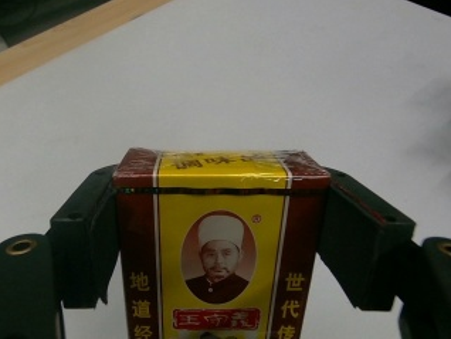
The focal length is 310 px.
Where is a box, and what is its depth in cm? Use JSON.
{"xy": [220, 210], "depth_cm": 7.8}
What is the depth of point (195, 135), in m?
0.280
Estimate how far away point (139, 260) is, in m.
0.083
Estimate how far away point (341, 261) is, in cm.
7.2
